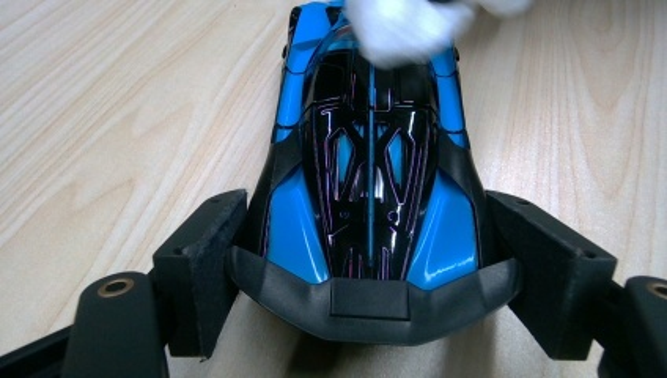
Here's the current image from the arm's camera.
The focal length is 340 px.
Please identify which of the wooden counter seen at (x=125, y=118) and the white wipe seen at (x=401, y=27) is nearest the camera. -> The white wipe.
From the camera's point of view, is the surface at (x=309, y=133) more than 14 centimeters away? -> Nope.
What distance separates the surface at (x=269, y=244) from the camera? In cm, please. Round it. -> 8 centimeters.
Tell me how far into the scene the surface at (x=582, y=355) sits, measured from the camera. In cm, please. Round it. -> 6 centimeters.
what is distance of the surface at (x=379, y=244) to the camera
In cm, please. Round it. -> 7 centimeters.
